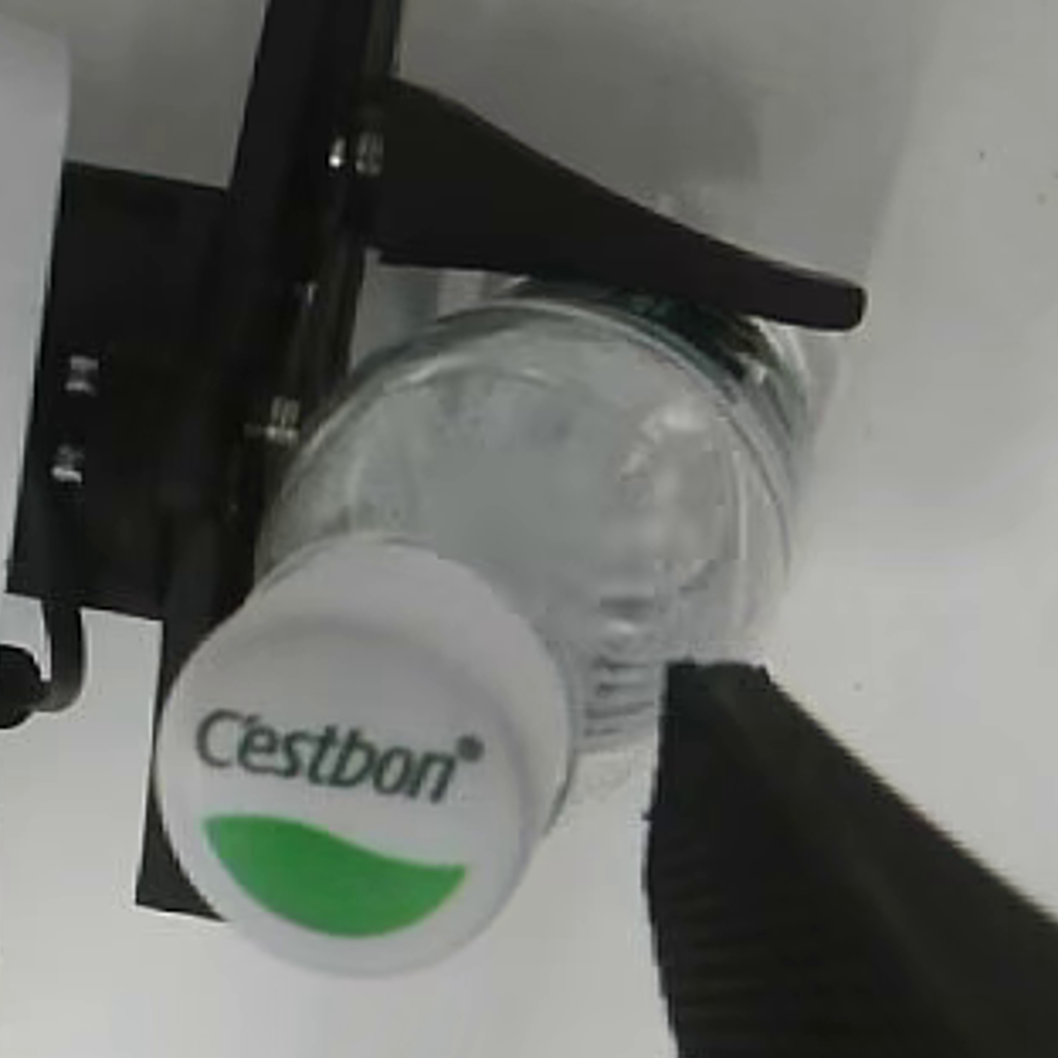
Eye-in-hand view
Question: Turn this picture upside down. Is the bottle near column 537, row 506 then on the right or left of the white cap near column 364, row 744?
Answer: Left

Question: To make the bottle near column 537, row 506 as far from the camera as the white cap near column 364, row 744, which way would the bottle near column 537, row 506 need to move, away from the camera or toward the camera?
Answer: Toward the camera

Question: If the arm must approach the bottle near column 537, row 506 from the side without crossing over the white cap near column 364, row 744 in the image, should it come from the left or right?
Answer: Right

